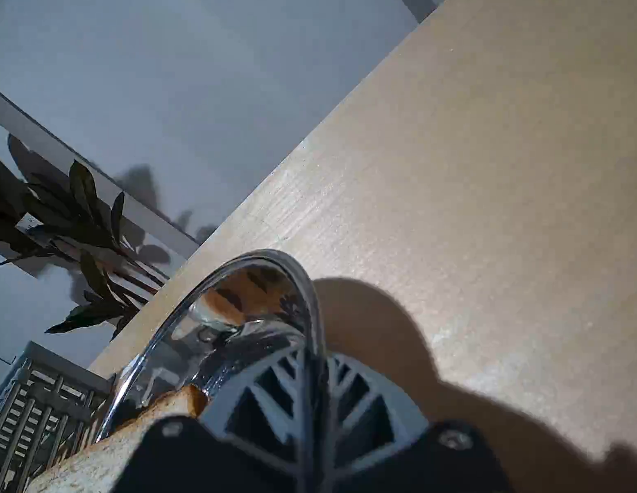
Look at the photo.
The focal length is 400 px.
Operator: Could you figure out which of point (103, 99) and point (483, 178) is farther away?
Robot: point (103, 99)
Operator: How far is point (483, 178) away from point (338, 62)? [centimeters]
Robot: 138.5
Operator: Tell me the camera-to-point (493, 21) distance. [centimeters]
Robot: 25.2
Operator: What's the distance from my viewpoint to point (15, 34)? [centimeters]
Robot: 129.5
